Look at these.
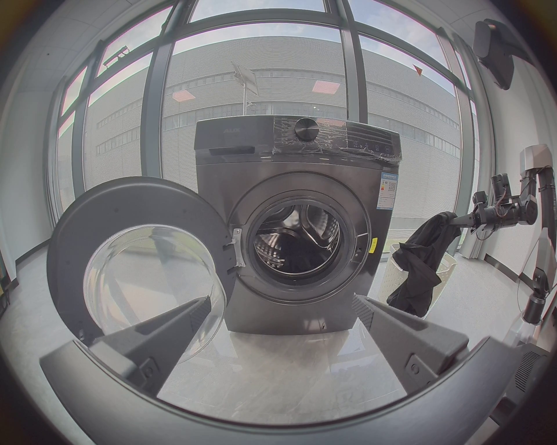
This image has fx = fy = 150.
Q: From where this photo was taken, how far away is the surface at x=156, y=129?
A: 84.5 cm
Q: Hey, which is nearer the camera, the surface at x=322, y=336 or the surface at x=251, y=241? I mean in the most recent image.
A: The surface at x=251, y=241
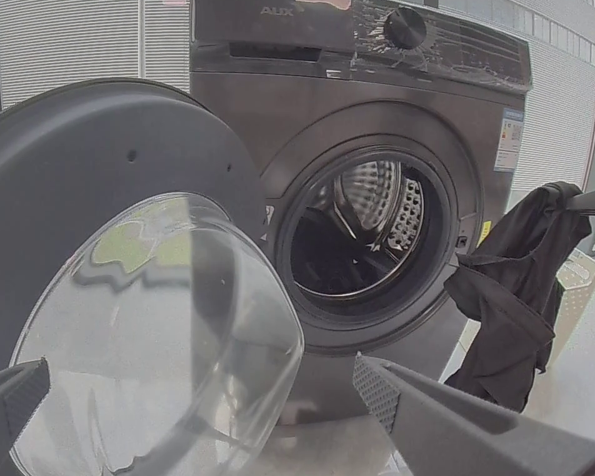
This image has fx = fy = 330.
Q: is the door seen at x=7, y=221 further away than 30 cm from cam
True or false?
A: False
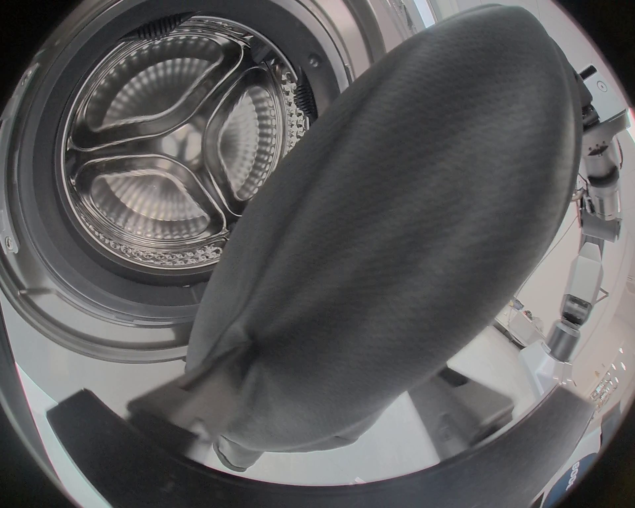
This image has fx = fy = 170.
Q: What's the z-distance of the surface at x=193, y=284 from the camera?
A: 19.3 cm
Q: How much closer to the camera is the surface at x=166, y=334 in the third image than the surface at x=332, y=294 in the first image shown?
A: 36.2 cm
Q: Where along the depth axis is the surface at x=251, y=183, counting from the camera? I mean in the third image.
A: 44.1 cm
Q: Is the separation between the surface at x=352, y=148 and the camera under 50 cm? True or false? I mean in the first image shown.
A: True
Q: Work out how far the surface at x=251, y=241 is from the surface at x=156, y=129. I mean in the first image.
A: 122.5 cm
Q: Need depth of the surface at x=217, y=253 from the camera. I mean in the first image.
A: 36.3 cm
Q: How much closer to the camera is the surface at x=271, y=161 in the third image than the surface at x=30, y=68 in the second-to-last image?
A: 29.2 cm
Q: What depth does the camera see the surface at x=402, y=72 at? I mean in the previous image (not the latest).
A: 43.9 cm
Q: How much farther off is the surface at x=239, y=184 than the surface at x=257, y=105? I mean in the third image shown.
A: 10.7 cm
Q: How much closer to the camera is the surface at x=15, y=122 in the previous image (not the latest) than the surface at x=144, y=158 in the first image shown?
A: 70.2 cm
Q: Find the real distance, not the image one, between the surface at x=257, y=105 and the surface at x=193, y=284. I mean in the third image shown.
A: 40.5 cm
